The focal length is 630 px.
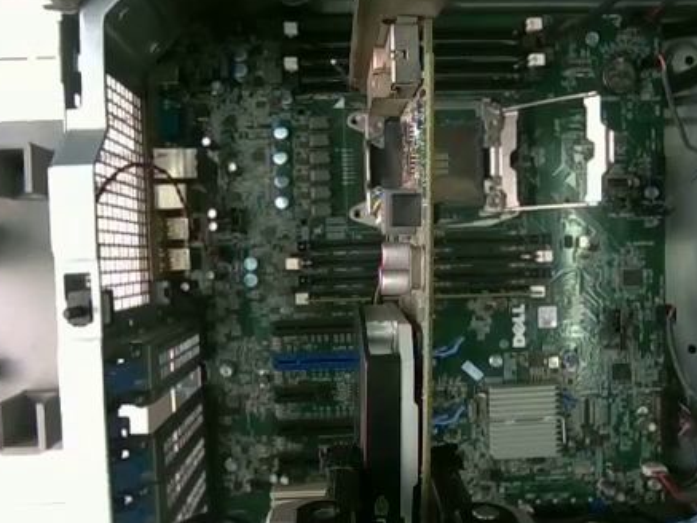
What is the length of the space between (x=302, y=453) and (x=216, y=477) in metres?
0.056

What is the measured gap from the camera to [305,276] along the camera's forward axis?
1.231ft

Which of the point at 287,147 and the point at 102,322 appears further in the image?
the point at 287,147

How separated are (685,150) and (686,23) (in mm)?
81

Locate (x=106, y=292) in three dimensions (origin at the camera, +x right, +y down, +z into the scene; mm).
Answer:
(-94, 12, 245)

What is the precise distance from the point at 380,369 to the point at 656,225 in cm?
31.4

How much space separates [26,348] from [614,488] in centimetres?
38.0

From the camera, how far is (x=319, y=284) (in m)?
0.378

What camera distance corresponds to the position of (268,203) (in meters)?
0.383

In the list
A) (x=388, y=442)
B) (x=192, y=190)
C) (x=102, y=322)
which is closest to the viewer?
(x=388, y=442)

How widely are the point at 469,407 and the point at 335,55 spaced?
0.230 metres

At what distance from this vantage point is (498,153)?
1.234ft

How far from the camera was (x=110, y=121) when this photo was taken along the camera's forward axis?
0.962ft

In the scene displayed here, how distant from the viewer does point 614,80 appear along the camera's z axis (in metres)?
0.379

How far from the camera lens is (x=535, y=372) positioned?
0.386 m

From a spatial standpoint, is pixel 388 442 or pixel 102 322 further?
pixel 102 322

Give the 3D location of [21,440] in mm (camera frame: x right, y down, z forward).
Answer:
(-193, 106, 368)

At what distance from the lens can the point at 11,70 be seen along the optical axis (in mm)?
401

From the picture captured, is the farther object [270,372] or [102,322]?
[270,372]

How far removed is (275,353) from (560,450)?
0.187 meters

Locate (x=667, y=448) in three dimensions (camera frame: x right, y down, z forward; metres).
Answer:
(0.201, 0.118, 0.387)

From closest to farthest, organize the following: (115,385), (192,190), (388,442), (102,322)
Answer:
(388,442), (102,322), (115,385), (192,190)

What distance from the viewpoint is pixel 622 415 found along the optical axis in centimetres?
38.7
